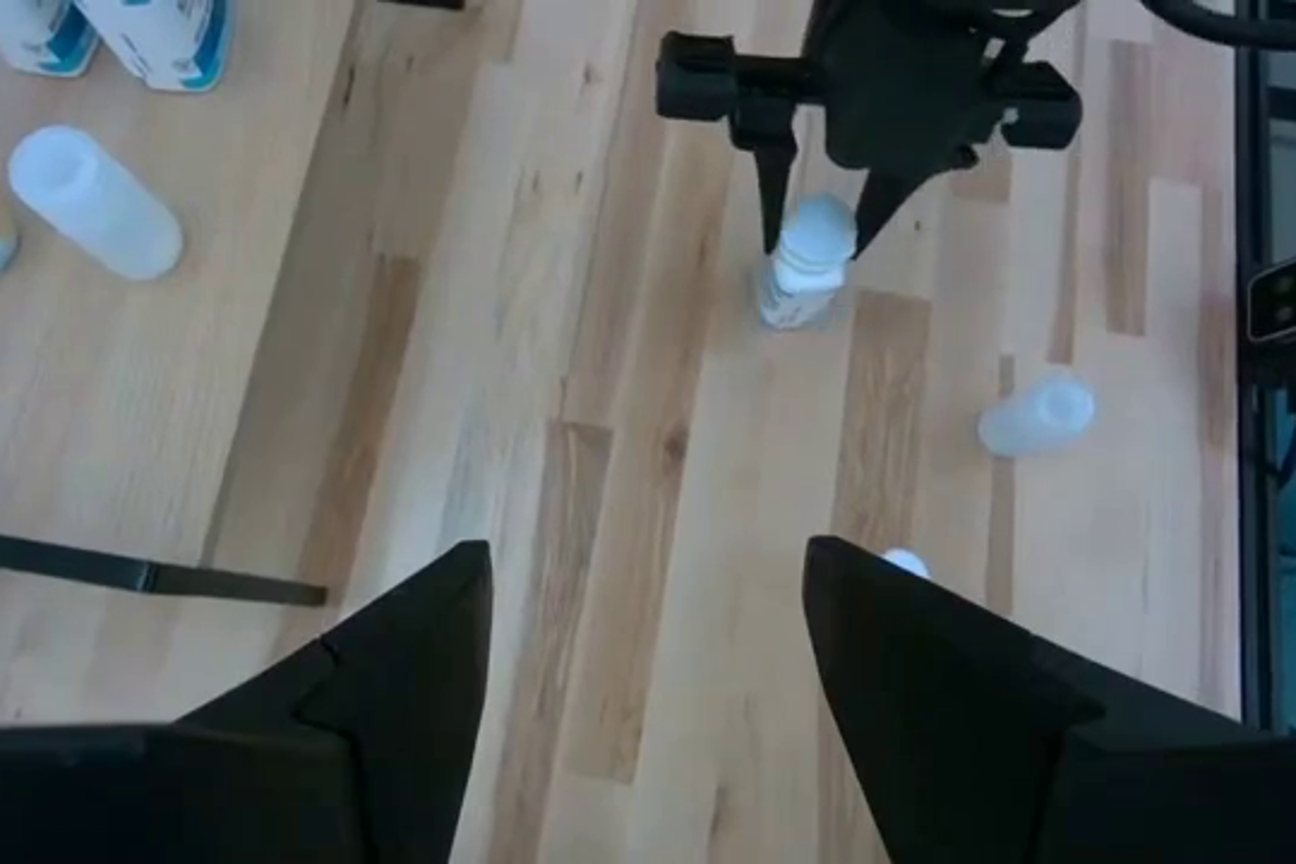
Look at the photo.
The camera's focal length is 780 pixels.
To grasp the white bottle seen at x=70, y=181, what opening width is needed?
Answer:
1.2 inches
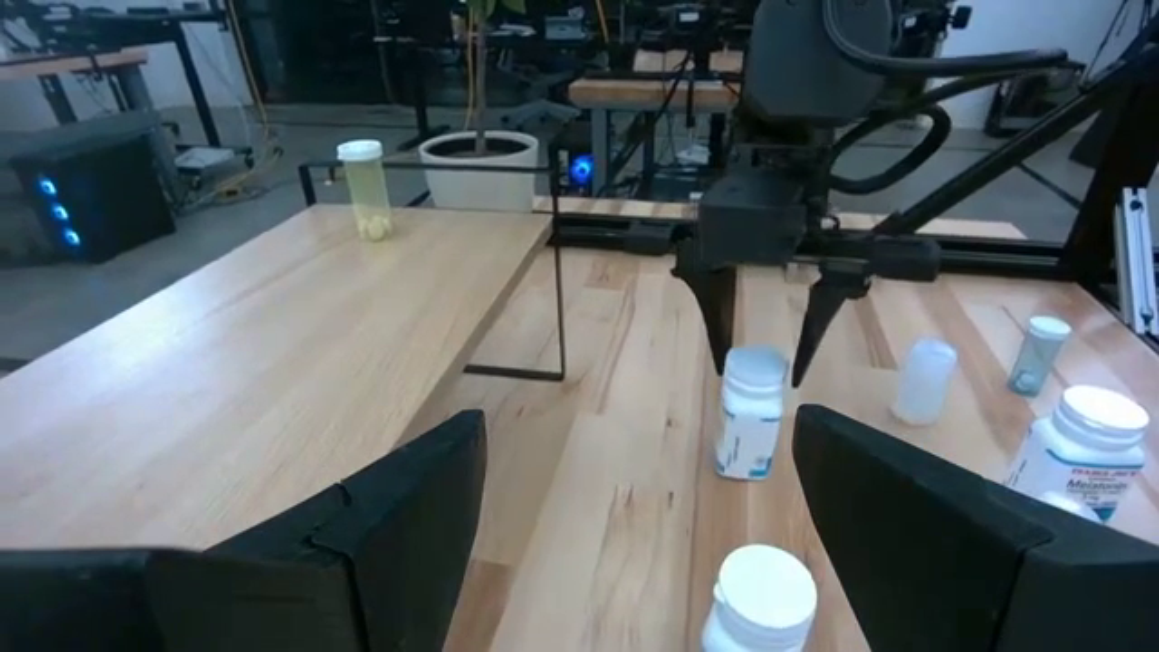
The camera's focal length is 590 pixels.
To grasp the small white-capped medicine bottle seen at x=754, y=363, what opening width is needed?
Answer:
1.6 inches
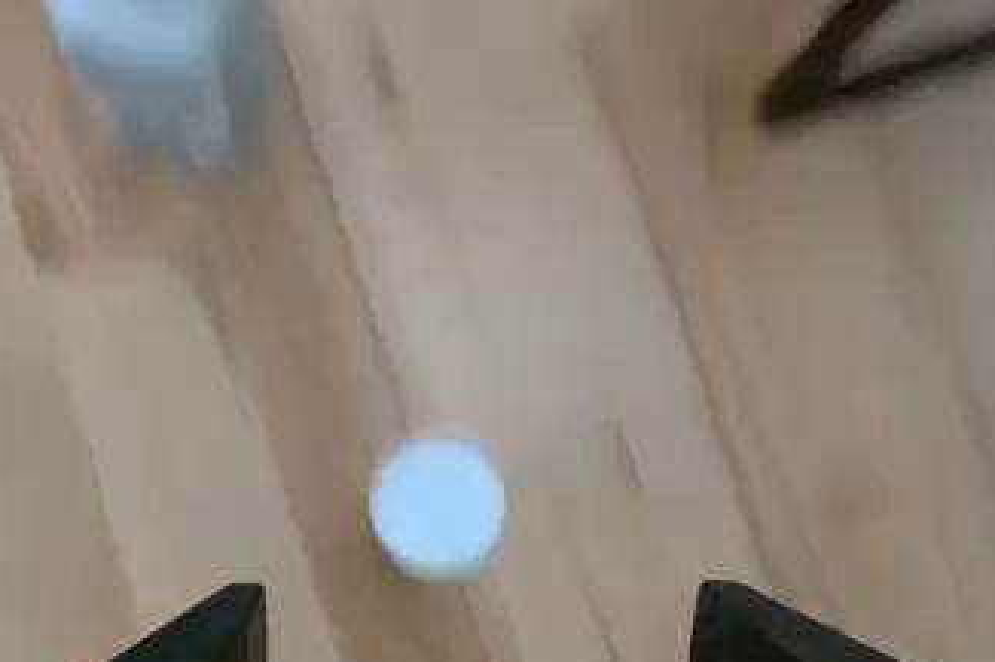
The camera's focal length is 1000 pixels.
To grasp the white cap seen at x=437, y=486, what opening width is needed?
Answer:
1.0 inches
